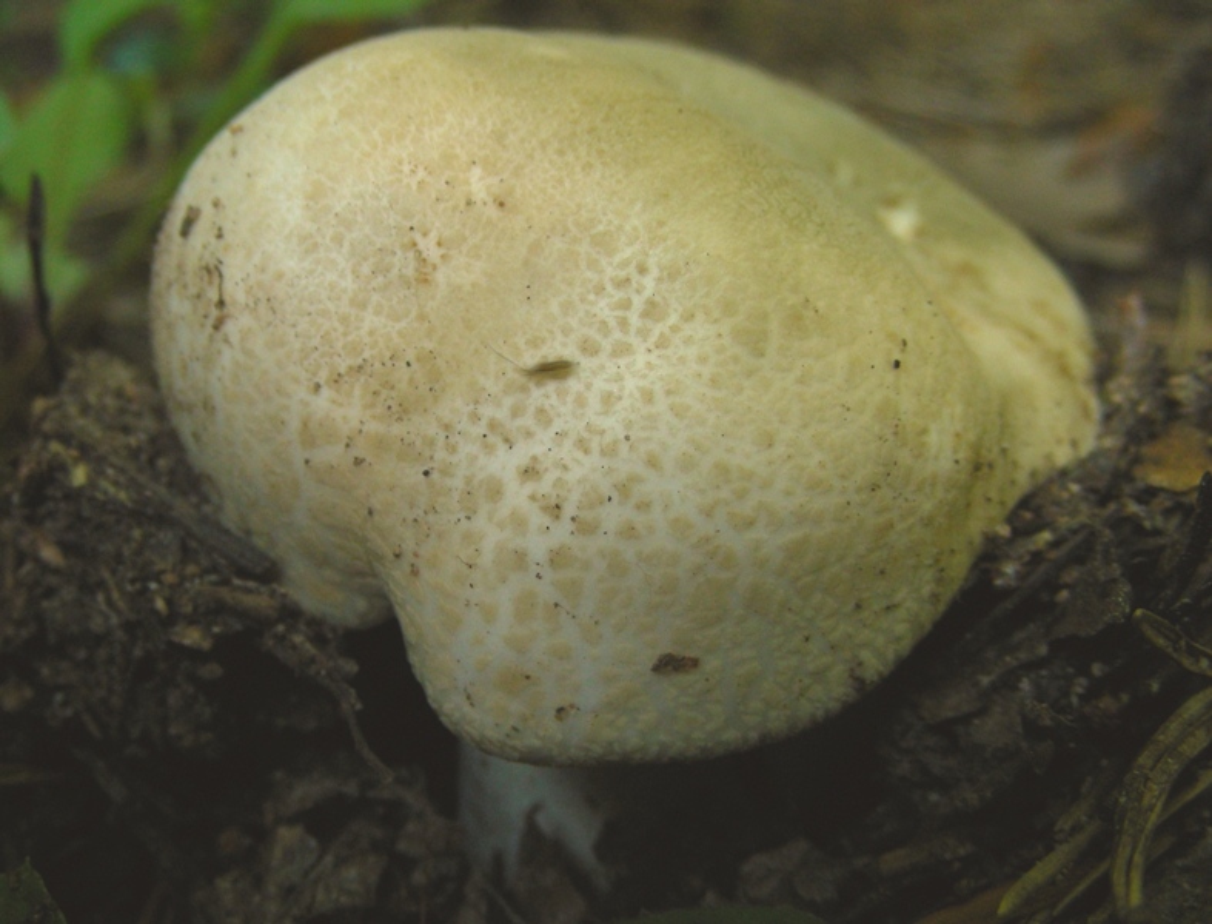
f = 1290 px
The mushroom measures 7.4 centimeters across.
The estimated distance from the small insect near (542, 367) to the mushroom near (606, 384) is 0.5 centimeters.
